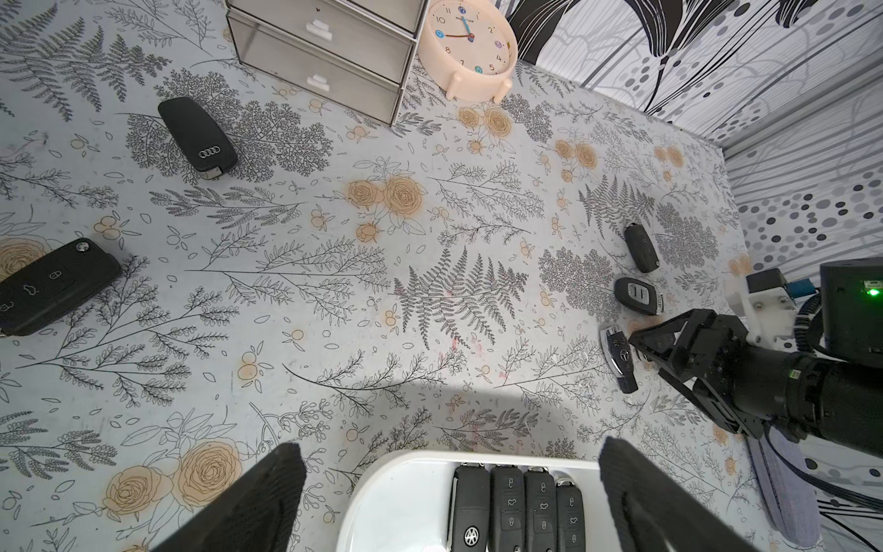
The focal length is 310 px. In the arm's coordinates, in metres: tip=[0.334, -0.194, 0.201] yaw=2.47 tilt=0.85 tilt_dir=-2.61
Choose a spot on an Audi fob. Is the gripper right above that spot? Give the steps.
Audi fob: at (198, 139)
Spot straight below the gripper: (362, 408)
Gap right in the picture ≈ -0.148 m
Gap up in the picture ≈ 0.194 m
Picture right, in the arm's axes = (cos(yaw), sin(yaw)) = (cos(2.47), sin(2.47)) = (-0.783, 0.622)
Picture up, in the arm's axes = (-sin(yaw), cos(yaw)) = (-0.622, -0.783)
Move = gap right · picture right + gap up · picture up = -0.148 · (-0.783, 0.622) + 0.194 · (-0.622, -0.783) = (-0.005, -0.244) m
Target = tip + move = (0.334, -0.194) + (-0.005, -0.244) = (0.329, -0.438) m
Length of the move = √((-0.005)² + (-0.244)²) = 0.244 m
Lined up (within 0.02 m)? 0.244 ≥ 0.02, so no
